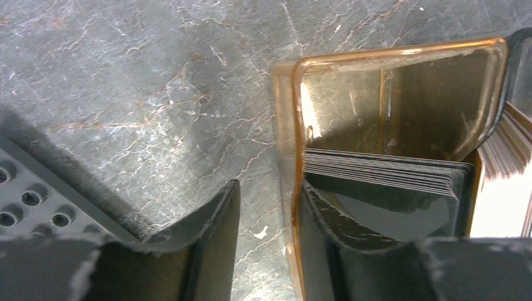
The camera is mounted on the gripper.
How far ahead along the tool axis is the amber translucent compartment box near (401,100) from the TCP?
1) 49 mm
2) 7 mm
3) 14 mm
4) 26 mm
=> 1) 49 mm
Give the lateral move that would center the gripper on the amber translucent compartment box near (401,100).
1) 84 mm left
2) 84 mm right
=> 2) 84 mm right
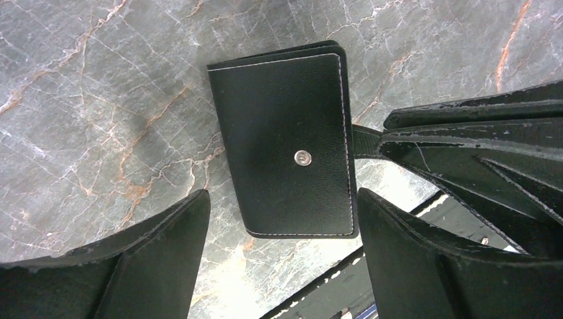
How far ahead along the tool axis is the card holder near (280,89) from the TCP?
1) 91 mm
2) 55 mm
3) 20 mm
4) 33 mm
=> 4) 33 mm
